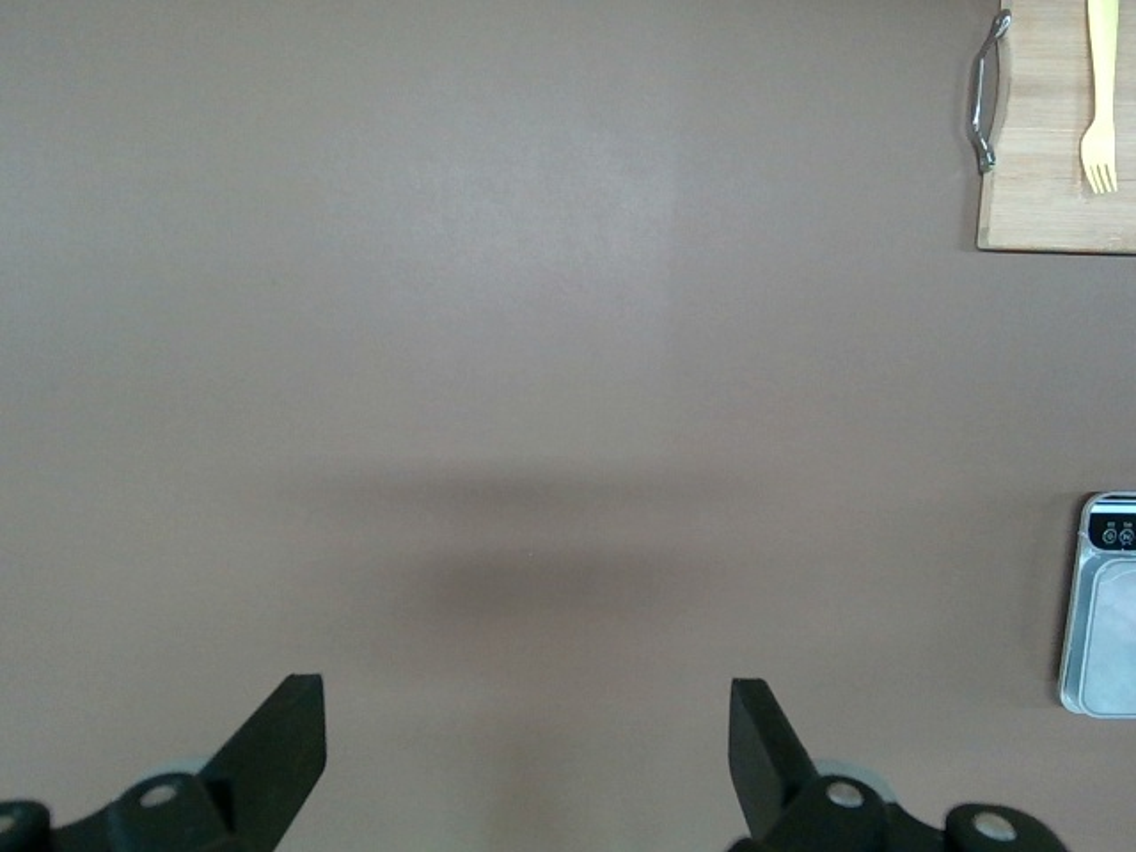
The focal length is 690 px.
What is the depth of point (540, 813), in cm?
63.0
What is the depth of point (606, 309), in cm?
56.1
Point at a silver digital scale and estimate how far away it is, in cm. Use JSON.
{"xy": [1097, 661], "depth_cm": 58.9}
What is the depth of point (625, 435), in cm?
57.8
